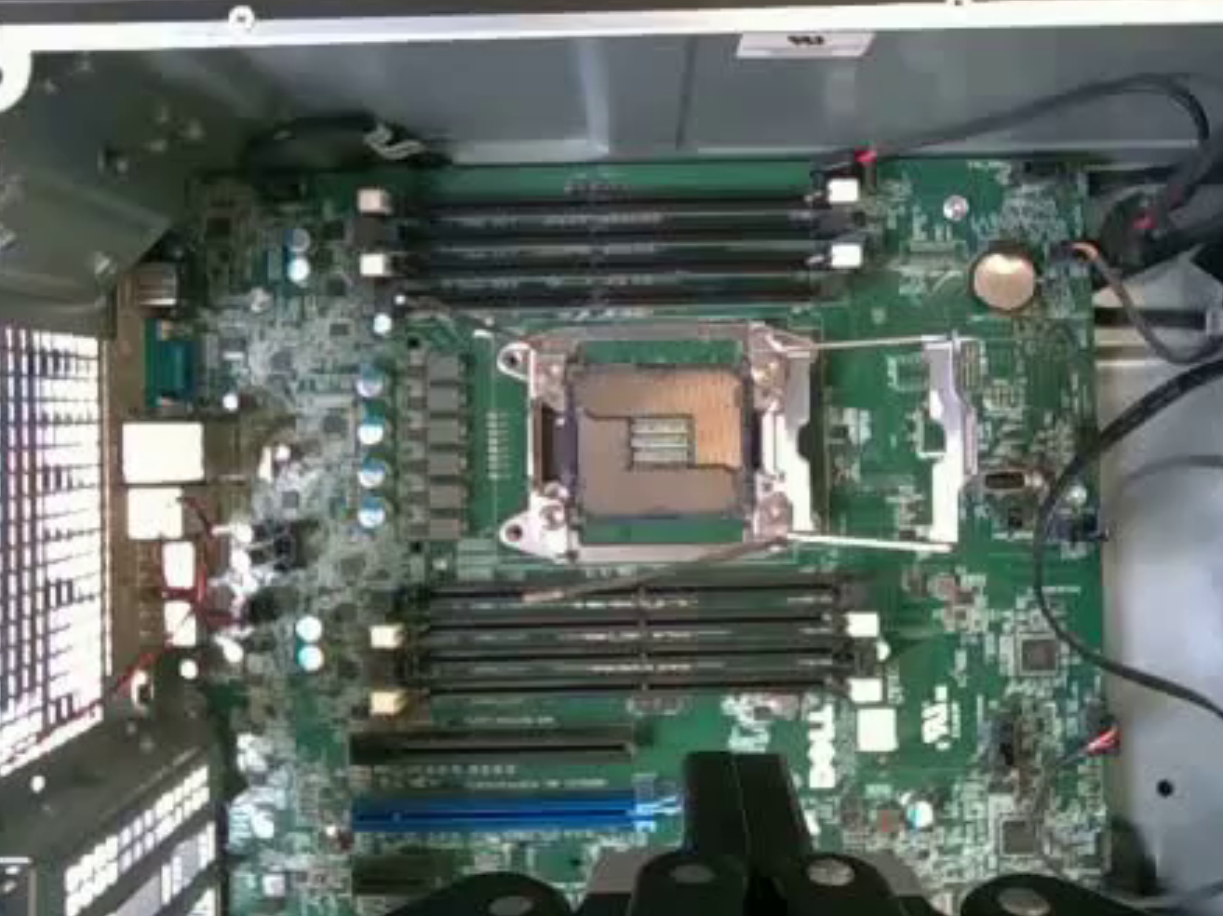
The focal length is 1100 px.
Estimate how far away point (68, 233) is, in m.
0.268
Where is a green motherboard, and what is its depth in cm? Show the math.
Position in the image: (612, 473)
Edges: (212, 579), (1035, 510)
Size in the image = √((1035 − 212)² + (579 − 510)²) = 826 px
True size ≈ 26.6 cm
Distance from the camera = focal length × true size / size in the image = 1100 × 26.6 / 826 = 35.4 cm
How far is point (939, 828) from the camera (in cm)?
35.2
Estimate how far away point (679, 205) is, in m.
0.358
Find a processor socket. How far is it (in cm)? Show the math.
Position in the image: (668, 459)
Edges: (530, 445), (798, 441)
Size in the image = √((798 − 530)² + (445 − 441)²) = 268 px
True size ≈ 8.6 cm
Distance from the camera = focal length × true size / size in the image = 1100 × 8.6 / 268 = 35.3 cm
